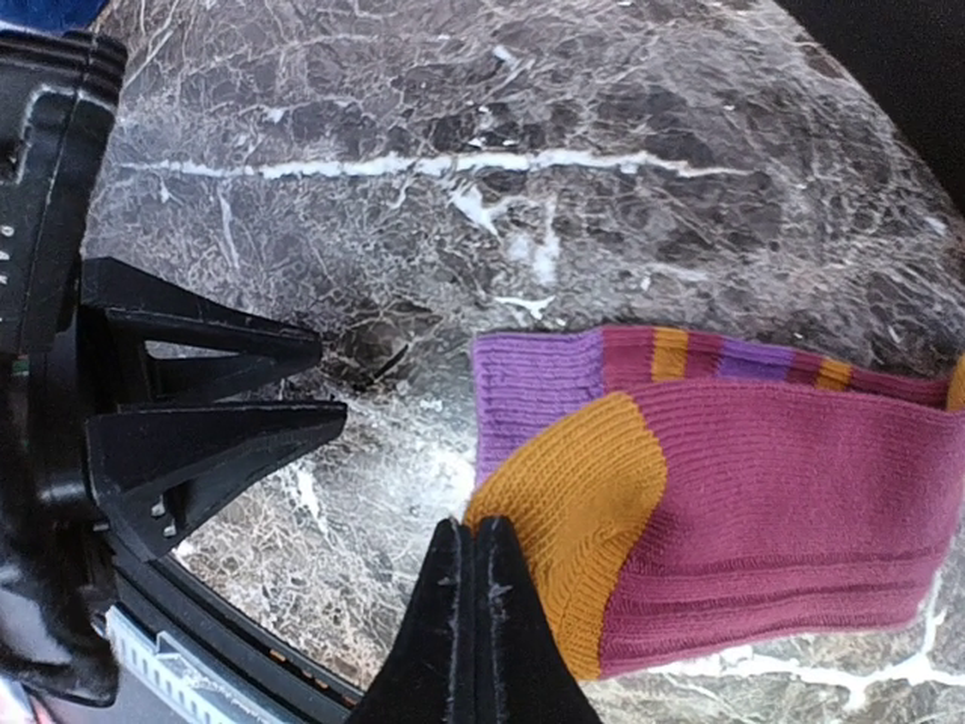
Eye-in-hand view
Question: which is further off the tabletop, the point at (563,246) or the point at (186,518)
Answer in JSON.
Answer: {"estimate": "point at (186,518)"}

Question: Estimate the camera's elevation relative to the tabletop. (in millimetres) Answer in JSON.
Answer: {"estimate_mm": 158}

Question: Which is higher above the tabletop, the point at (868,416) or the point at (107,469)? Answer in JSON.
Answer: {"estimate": "point at (107,469)"}

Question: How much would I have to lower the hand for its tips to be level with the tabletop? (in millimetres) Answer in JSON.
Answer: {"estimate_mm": 84}

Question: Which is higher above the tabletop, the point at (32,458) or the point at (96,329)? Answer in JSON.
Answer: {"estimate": "point at (32,458)"}

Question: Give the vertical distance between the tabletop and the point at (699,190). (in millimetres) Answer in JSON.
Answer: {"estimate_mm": 0}

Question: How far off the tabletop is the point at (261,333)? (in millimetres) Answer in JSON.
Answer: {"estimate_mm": 38}

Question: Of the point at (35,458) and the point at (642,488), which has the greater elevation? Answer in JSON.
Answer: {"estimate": "point at (35,458)"}

